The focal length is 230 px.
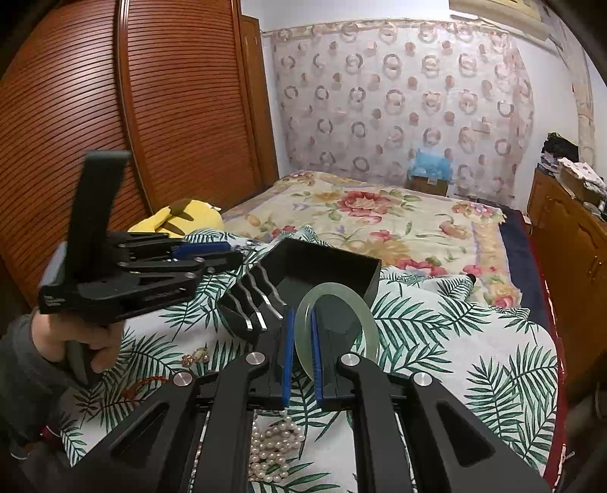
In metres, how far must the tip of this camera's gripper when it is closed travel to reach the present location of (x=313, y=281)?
0.172

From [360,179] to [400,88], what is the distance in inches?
36.89

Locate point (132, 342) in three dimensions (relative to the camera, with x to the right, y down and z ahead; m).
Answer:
(-0.237, 0.121, 0.247)

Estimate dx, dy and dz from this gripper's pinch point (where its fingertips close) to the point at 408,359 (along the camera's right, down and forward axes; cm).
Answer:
(10.5, 6.7, 7.1)

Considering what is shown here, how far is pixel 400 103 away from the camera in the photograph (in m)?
1.471

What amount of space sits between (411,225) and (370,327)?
0.907 metres

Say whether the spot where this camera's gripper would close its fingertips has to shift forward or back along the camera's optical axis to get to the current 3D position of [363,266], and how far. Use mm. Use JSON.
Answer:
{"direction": "forward", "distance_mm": 124}

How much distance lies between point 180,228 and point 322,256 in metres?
0.595

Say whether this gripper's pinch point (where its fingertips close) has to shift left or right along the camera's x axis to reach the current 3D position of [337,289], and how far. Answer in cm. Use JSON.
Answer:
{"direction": "right", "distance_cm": 2.4}

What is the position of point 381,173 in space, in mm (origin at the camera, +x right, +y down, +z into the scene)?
(707, -737, 1909)

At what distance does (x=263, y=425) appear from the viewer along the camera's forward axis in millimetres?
167

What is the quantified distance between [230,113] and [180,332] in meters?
1.183

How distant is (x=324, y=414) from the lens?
0.171 meters

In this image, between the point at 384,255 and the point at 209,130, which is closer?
the point at 384,255

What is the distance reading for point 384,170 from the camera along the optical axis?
6.192 ft

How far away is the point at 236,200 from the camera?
1.265 meters

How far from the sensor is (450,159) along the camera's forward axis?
1.519 metres

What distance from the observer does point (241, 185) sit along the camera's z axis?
4.175 feet

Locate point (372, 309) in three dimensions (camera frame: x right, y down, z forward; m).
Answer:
(0.082, 0.062, 0.260)

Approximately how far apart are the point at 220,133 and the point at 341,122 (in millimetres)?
1222

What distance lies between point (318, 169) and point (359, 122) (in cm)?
63.4

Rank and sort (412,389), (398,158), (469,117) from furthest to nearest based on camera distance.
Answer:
1. (398,158)
2. (469,117)
3. (412,389)

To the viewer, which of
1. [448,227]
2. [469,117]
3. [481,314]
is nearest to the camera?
[481,314]

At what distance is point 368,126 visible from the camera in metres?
1.719

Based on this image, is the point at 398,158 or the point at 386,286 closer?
the point at 386,286

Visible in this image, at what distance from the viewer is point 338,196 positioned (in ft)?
4.004

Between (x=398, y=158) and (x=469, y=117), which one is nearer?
(x=469, y=117)
